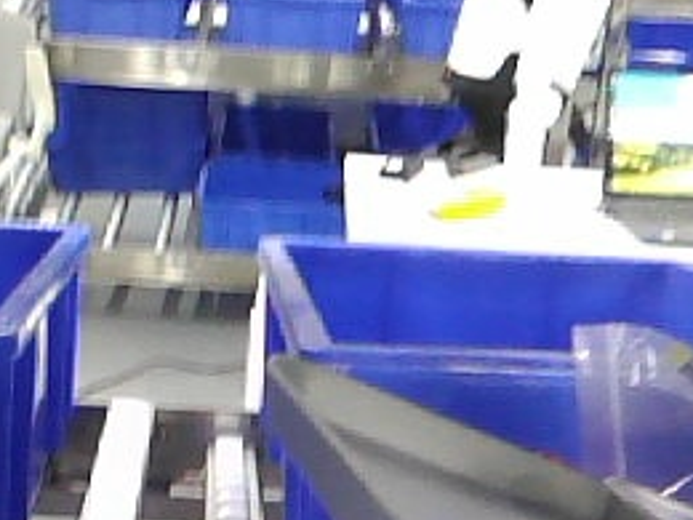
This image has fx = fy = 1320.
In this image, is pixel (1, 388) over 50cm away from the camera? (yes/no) Yes
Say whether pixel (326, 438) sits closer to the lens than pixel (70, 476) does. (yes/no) Yes
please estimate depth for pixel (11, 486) 69.6cm
